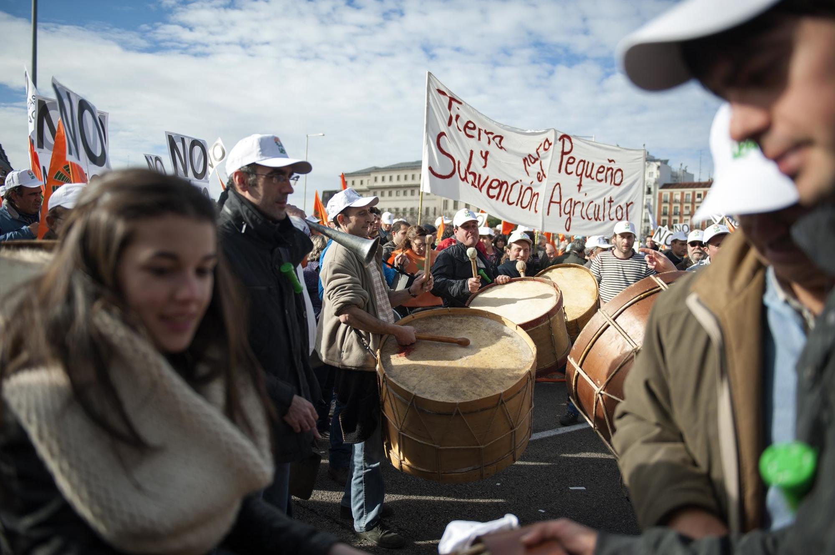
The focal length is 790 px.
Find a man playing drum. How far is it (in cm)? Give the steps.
Pixel: (356, 358)
Edge pixels: (349, 187), (371, 541)
Size in pixels = √((371 - 349)² + (541 - 187)²) = 355 px
Real size ≈ 152.6 cm
Depth = focal length · real size / size in pixels = 790 · 152.6 / 355 = 339.6 cm
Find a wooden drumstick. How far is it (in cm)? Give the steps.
Pixel: (442, 339)
Edge pixels: (415, 335), (468, 342)
Size in pixels = √((468 - 415)² + (342 - 335)²) = 53 px
Real size ≈ 22.6 cm
Depth = focal length · real size / size in pixels = 790 · 22.6 / 53 = 336.9 cm
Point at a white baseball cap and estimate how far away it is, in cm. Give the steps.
Pixel: (742, 176)
Edge pixels: (710, 127), (765, 211)
Size in pixels = √((765 - 710)² + (211 - 127)²) = 100 px
Real size ≈ 19.3 cm
Depth = focal length · real size / size in pixels = 790 · 19.3 / 100 = 152.5 cm
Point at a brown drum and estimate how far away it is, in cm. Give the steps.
Pixel: (610, 352)
Edge pixels: (583, 415), (650, 275)
Size in pixels = √((650 - 583)² + (415 - 275)²) = 155 px
Real size ≈ 59.7 cm
Depth = focal length · real size / size in pixels = 790 · 59.7 / 155 = 304.3 cm
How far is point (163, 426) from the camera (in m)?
1.60
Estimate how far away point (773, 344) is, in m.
1.60
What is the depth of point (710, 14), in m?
1.34
